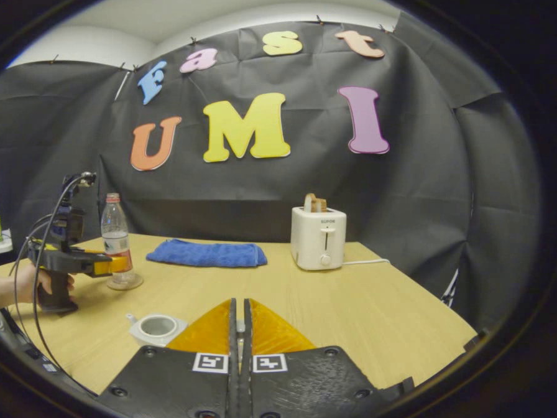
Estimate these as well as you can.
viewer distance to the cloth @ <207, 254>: 51.6 cm
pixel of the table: <372, 308>
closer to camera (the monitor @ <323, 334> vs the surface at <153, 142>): not in the image
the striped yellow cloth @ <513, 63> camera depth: striped yellow cloth not visible
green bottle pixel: not in frame
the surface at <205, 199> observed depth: 72.3 cm
